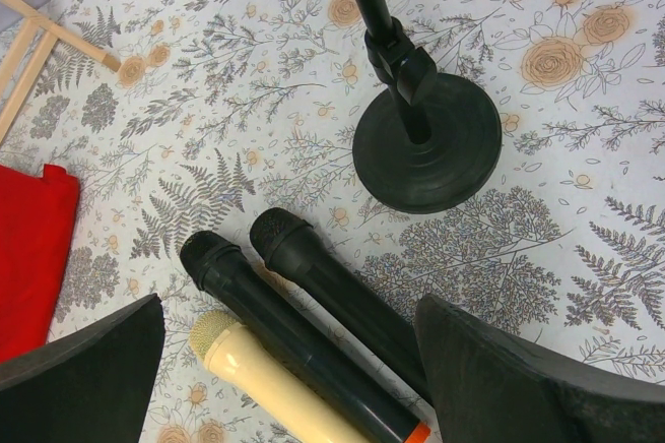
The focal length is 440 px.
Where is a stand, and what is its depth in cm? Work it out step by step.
Pixel: (428, 131)
Edge pixels: (369, 105), (495, 109)
Apparent size = √((495 - 369)² + (109 - 105)²) = 126 px
Physical size ≈ 9.5 cm
Distance = focal length · physical size / apparent size = 440 · 9.5 / 126 = 33.2 cm
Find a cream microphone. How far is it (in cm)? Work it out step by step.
Pixel: (231, 355)
Edge pixels: (288, 430), (316, 395)
Apparent size = √((316 - 288)² + (430 - 395)²) = 45 px
Physical size ≈ 3.3 cm
Distance = focal length · physical size / apparent size = 440 · 3.3 / 45 = 32.3 cm
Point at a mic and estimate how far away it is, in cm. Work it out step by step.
Pixel: (216, 264)
Edge pixels: (284, 364), (317, 329)
Apparent size = √((317 - 284)² + (364 - 329)²) = 48 px
Physical size ≈ 3.7 cm
Distance = focal length · physical size / apparent size = 440 · 3.7 / 48 = 33.9 cm
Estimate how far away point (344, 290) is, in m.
0.320
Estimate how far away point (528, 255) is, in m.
0.304
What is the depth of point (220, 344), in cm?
34.0
